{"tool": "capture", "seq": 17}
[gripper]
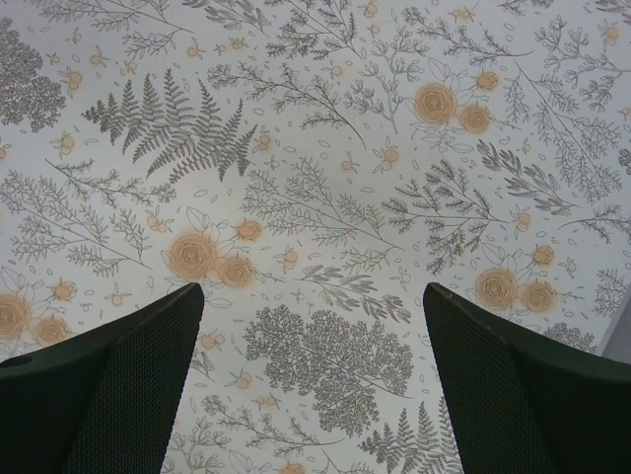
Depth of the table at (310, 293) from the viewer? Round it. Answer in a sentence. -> The camera is separated from the table at (310, 293) by 0.35 m.
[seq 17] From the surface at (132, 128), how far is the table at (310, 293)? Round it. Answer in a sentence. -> The estimated distance from the table at (310, 293) to the surface at (132, 128) is 0.22 m.
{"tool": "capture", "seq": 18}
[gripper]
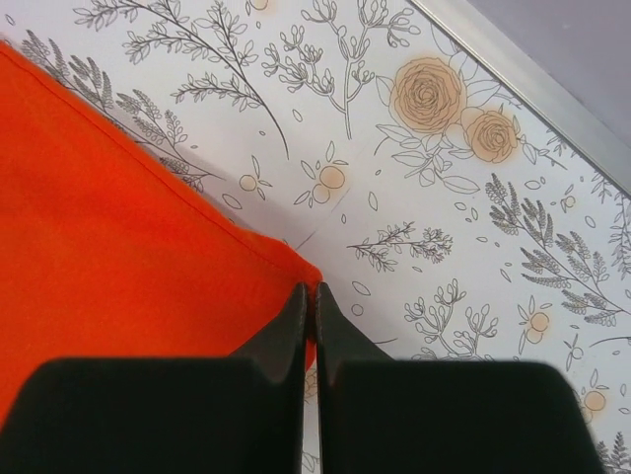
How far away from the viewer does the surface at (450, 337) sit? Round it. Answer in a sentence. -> The surface at (450, 337) lies at roughly 0.21 m from the camera.
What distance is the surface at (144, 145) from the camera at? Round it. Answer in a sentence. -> The surface at (144, 145) lies at roughly 0.19 m from the camera.
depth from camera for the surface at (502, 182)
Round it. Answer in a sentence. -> In this image, the depth of the surface at (502, 182) is roughly 0.21 m.
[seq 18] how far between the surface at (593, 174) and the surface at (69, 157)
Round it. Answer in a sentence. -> The distance of the surface at (593, 174) from the surface at (69, 157) is about 0.27 m.
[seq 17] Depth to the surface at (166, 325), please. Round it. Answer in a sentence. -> In camera coordinates, the surface at (166, 325) has a depth of 0.11 m.
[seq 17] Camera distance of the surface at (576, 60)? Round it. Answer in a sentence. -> Looking through the camera, the surface at (576, 60) is about 0.37 m away.
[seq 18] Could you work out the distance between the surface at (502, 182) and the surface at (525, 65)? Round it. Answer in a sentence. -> The surface at (502, 182) and the surface at (525, 65) sit about 0.06 m from each other.
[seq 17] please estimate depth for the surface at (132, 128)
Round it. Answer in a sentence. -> Looking through the camera, the surface at (132, 128) is about 0.35 m away.
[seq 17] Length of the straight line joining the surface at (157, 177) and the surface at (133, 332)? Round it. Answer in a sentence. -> distance from the surface at (157, 177) to the surface at (133, 332) is roughly 0.29 m
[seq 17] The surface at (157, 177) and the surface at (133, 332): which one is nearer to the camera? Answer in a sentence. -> In the comparison between the surface at (157, 177) and the surface at (133, 332), the closer to the camera is the surface at (133, 332).
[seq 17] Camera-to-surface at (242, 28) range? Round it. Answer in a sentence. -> From the lens, the surface at (242, 28) is about 0.36 m away.
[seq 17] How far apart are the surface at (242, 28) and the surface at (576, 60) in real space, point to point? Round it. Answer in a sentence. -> Measured point to point, the surface at (242, 28) and the surface at (576, 60) are 0.32 m apart.
